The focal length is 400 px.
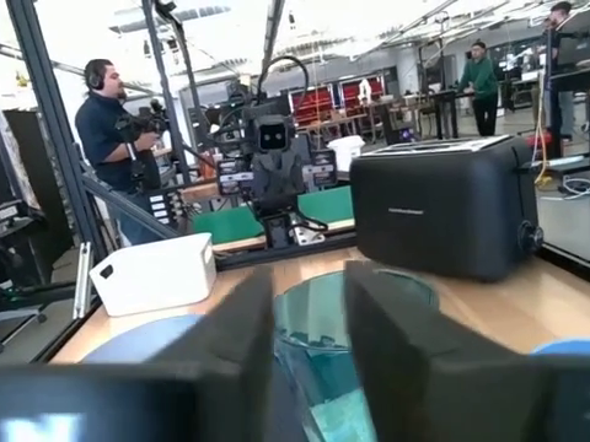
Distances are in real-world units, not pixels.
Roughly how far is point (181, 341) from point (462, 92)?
17.376ft

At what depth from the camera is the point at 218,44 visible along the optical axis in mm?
4683

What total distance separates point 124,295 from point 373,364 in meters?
0.63

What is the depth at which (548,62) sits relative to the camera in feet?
12.66

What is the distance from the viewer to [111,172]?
2093 millimetres

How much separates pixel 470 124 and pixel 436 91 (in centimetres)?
55.4

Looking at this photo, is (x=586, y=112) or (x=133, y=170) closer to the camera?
(x=133, y=170)

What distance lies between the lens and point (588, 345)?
24.5 centimetres

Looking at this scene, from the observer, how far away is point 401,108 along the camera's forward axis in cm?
495.1

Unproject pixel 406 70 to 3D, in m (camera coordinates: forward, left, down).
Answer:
(4.865, -1.318, -1.802)

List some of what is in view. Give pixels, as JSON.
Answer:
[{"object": "glass", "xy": [307, 332]}]

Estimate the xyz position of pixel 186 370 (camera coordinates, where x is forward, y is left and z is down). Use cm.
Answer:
(3.5, 1.0, 1.4)

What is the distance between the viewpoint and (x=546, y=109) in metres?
4.16

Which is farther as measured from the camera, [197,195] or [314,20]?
[314,20]

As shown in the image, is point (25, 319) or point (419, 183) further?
point (25, 319)

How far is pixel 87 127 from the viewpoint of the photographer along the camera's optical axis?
6.513 ft

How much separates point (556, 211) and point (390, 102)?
229.4cm

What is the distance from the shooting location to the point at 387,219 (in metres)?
0.62
